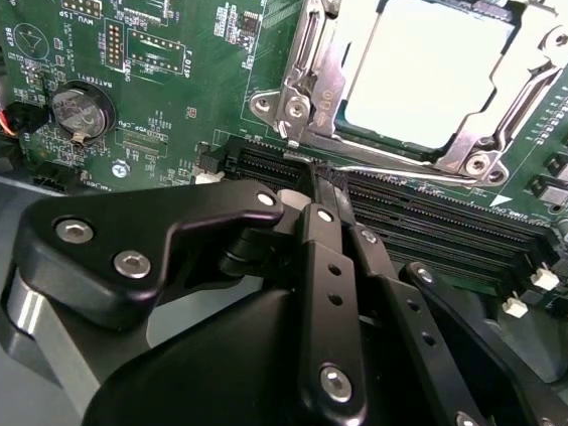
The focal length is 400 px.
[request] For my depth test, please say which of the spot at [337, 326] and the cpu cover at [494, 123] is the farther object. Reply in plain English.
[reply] In terms of distance to the camera, between the spot at [337, 326] and the cpu cover at [494, 123] the larger belongs to the cpu cover at [494, 123].
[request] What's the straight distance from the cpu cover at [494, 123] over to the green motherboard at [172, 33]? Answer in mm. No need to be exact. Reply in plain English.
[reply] The estimated distance from the green motherboard at [172, 33] to the cpu cover at [494, 123] is 114 mm.
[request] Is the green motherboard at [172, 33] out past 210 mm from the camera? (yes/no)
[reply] no
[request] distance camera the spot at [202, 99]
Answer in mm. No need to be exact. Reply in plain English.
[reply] Seen from the camera, the spot at [202, 99] lies at a depth of 148 mm.
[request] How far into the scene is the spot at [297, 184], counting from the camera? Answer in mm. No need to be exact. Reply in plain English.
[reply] The spot at [297, 184] lies at roughly 159 mm from the camera.
